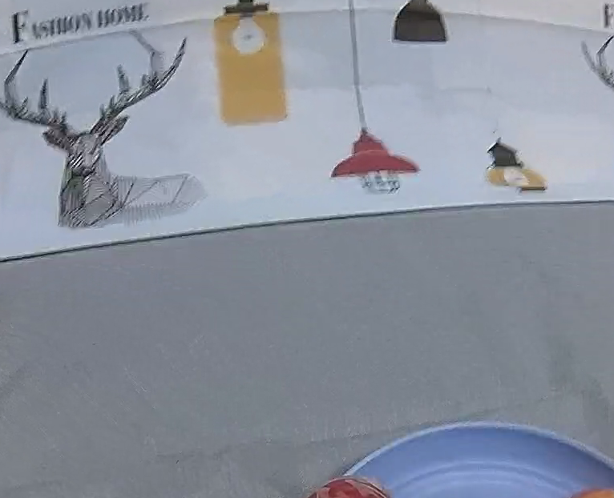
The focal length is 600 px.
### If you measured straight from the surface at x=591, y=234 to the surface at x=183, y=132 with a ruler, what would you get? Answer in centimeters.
They're about 36.9 centimeters apart.

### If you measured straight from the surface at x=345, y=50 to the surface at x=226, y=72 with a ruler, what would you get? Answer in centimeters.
They're about 11.2 centimeters apart.

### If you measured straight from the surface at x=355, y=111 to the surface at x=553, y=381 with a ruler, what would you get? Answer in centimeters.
They're about 31.5 centimeters apart.

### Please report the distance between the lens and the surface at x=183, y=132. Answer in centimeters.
Close to 52.2 centimeters.

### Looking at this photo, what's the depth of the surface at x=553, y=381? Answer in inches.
It's 13.6 inches away.

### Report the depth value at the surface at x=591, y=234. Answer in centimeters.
Maybe 48.3 centimeters.

